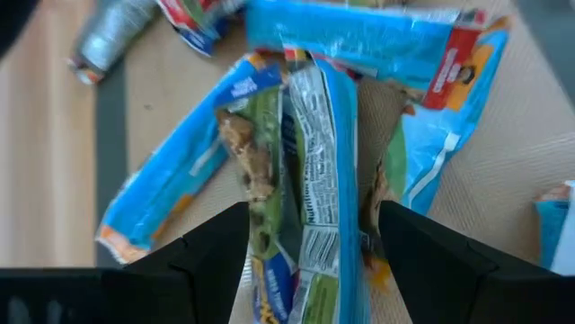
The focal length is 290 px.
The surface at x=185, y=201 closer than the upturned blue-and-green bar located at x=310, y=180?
no
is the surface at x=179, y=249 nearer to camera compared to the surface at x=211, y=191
yes
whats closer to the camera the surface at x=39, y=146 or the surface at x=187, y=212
surface at x=187, y=212
